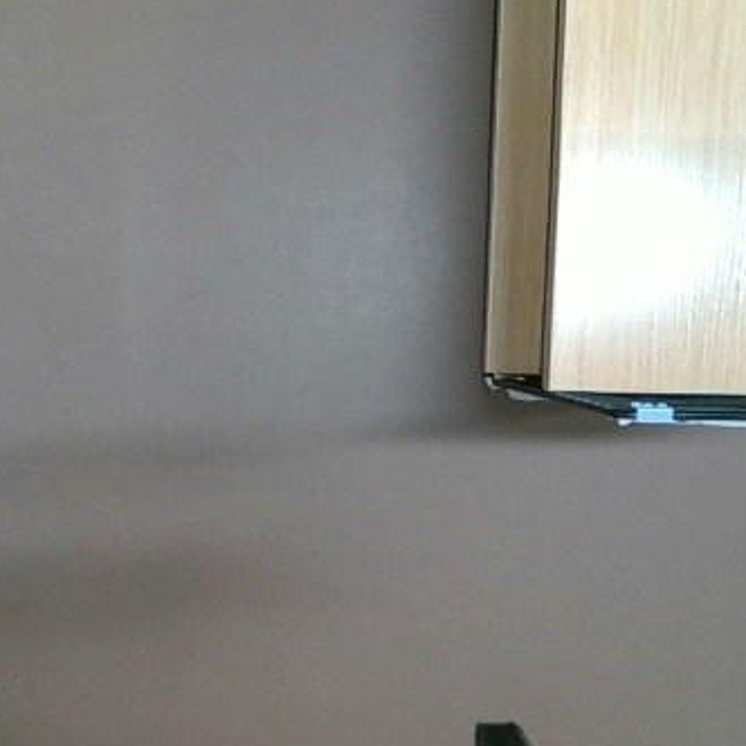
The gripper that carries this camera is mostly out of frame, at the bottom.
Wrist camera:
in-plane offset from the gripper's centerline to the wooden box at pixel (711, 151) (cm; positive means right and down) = [22.8, -15.4]
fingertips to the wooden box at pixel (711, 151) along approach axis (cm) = 30.9
